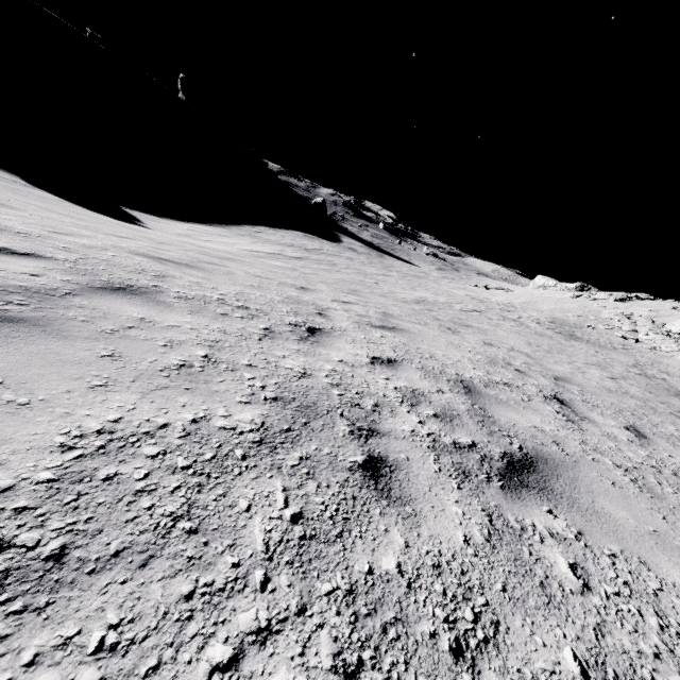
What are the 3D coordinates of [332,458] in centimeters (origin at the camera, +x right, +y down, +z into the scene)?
(-5, 68, 196)

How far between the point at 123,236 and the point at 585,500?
9.40 m

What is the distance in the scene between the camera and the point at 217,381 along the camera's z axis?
7.57 ft

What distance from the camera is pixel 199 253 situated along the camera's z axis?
371 inches

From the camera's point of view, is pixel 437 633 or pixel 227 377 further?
pixel 227 377

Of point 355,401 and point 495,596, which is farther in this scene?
point 355,401

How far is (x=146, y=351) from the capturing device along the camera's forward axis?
2.36m

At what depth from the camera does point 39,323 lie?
7.27ft

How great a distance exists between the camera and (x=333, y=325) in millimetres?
5359

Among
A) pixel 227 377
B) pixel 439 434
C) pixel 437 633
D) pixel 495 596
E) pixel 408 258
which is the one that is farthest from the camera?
pixel 408 258

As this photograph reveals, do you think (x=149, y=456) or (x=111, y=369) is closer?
(x=149, y=456)

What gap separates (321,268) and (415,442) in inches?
767

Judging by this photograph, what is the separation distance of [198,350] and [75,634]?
1990mm

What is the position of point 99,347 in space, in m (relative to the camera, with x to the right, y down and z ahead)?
(-1.54, 0.05, 2.18)

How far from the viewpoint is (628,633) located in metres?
1.49

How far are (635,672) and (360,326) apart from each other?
492cm

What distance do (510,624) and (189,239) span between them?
2171cm

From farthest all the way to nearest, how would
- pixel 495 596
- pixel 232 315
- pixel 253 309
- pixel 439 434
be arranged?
pixel 253 309 → pixel 232 315 → pixel 439 434 → pixel 495 596

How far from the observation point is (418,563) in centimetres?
147

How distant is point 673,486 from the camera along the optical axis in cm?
350

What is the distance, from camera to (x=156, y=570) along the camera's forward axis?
3.51 ft

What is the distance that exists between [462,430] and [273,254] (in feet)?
73.5

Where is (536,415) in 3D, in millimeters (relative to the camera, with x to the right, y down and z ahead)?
(2428, 941, 4211)
